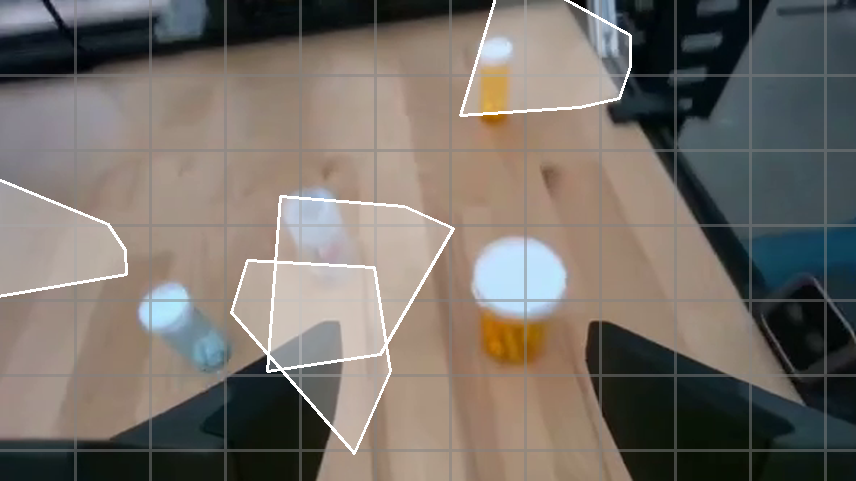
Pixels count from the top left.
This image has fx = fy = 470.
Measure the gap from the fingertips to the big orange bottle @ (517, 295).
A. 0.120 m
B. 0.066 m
A

